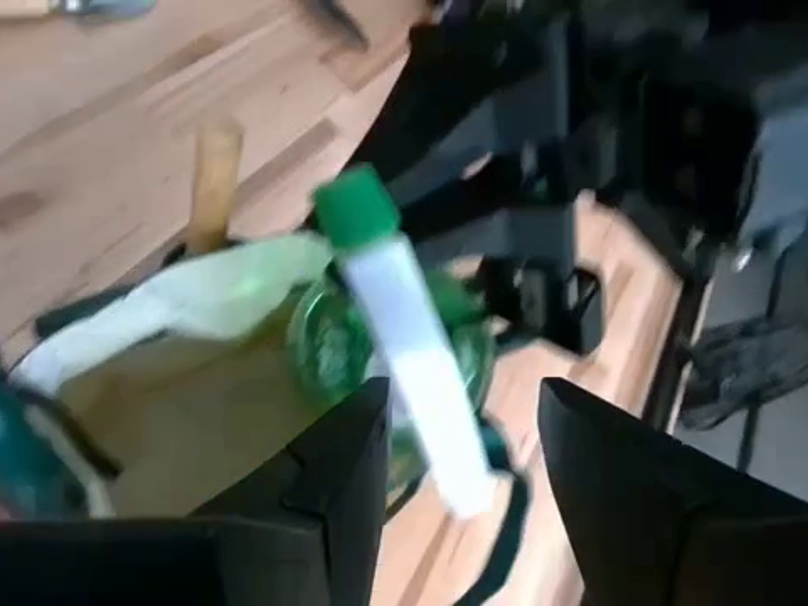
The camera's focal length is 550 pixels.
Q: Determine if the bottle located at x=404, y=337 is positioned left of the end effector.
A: Yes
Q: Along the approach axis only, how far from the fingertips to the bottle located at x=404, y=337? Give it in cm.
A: 1.2
